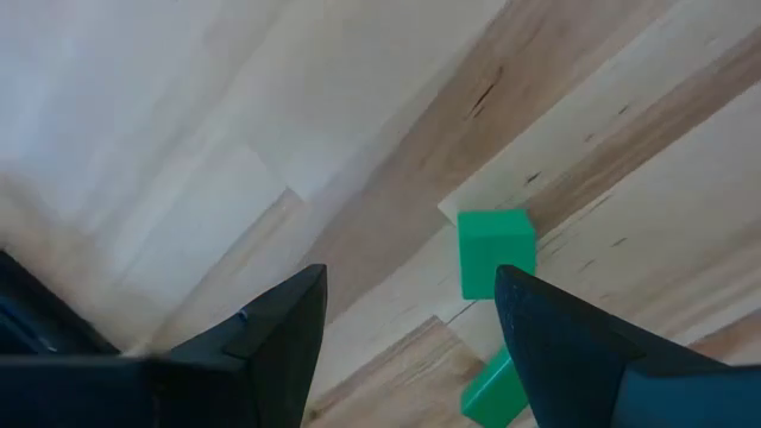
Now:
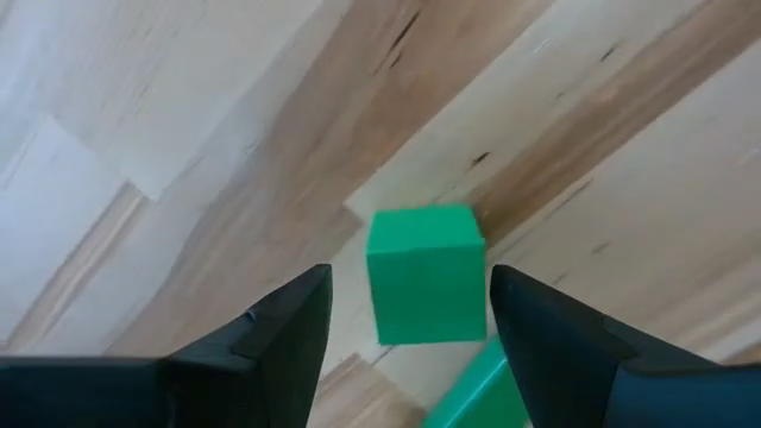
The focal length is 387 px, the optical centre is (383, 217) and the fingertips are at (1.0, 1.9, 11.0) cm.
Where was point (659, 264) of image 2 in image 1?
[666, 254]
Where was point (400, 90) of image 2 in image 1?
[478, 133]
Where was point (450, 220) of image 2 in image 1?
[510, 218]
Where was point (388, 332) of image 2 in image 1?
[470, 291]
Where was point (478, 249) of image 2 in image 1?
[531, 237]
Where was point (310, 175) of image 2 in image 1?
[415, 186]
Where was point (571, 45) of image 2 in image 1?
[598, 104]
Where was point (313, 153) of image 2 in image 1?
[418, 172]
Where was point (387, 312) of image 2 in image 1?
[468, 277]
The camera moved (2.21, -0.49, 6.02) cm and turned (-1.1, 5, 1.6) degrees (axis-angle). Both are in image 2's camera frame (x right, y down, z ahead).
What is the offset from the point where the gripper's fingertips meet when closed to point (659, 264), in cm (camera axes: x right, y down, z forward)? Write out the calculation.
Same point in image 1: (666, 254)
Lens distortion: small
Corrected for the turn = (666, 254) rotated by (1.1, -5, -1.6) degrees = (618, 238)
Shift in x = 618 - 659 = -41 px
Pixels from centre = 618 - 383 = 235 px
Depth = (focal length × move right - pixels from centre × move ahead) / shift = (387 × 2.21 - 235 × 6.02) / (-41) = (855.27 - 1414.7) / (-41) = -559.43 / (-41) = 13.6 cm
Right of the camera ≈ 9.9 cm
Down from the camera ≈ 1.7 cm
From the fingertips = (right, down, depth) - fingertips = (9.9, 1.7, 13.6) - (1.0, 1.9, 11.0) = (8.9, -0.2, 2.6) cm
Would the fingertips close on that exact spot? no
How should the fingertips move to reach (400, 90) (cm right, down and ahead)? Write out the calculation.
Same point in image 1: (478, 133)
Lens distortion: small
Corrected for the turn = (478, 133) rotated by (1.1, -5, -1.6) degrees = (441, 125)
Shift in x = 441 - 400 = 41 px
Pixels from centre = 441 - 383 = 58 px
Depth = (focal length × move right - pixels from centre × move ahead) / shift = (387 × 2.21 - 58 × 6.02) / 41 = (855.27 - 349.16) / 41 = 506.11 / 41 = 12.3 cm
Right of the camera = (x - centre x) × depth / focal length = (400 - 383) × 12.3 / 387 = 0.5 cm
Down from the camera = (y - centre y) × depth / focal length = (90 - 217) × 12.3 / 387 = -4.0 cm
From the fingertips = (right, down, depth) - fingertips = (0.5, -4.0, 12.3) - (1.0, 1.9, 11.0) = (-0.5, -5.9, 1.3) cm
Would the fingertips close on that exact spot? no
